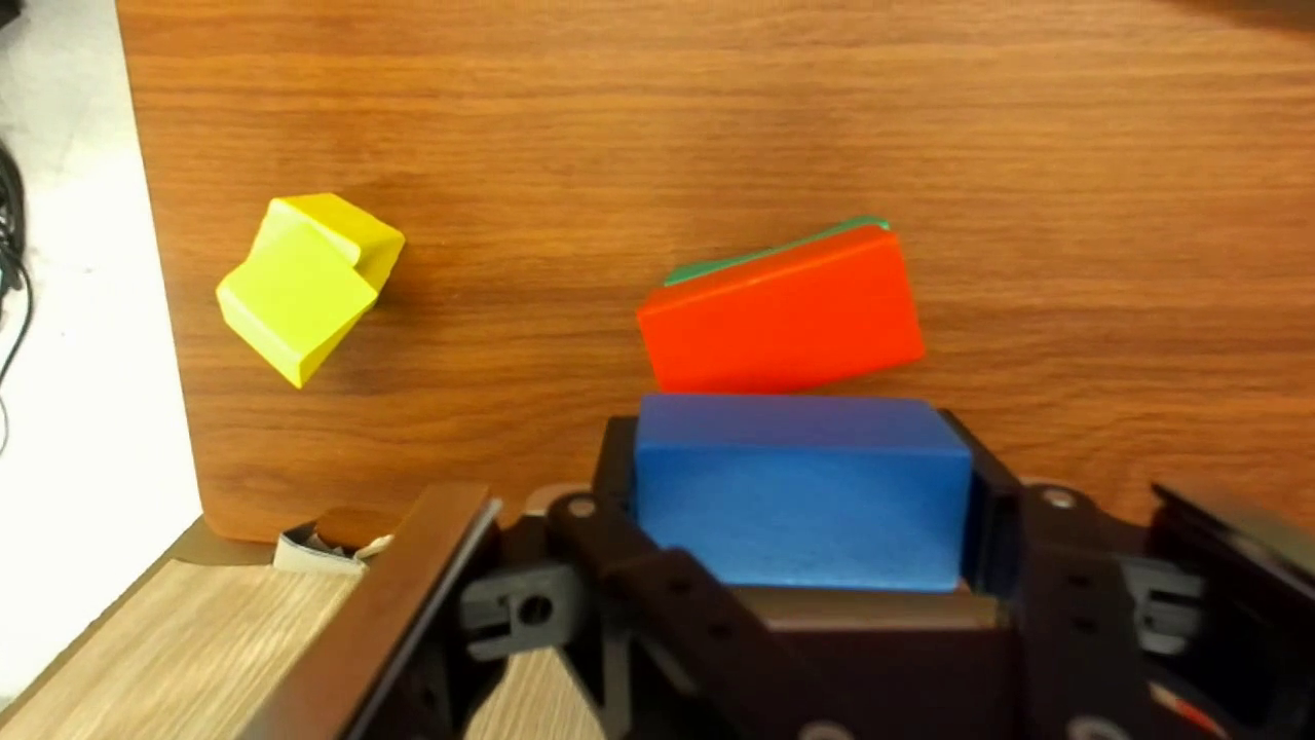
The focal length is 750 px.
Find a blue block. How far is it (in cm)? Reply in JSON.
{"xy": [802, 519], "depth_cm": 14.2}
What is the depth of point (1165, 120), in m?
0.204
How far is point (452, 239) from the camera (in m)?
0.238
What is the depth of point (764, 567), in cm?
14.5
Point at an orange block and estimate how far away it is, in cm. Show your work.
Location: (787, 317)
Edge pixels: (648, 353), (909, 283)
Apparent size = sqrt((909 - 648)**2 + (353 - 283)**2) = 270 px
Physical size ~ 6.0 cm
Depth = focal length * physical size / apparent size = 750 * 6.0 / 270 = 16.7 cm
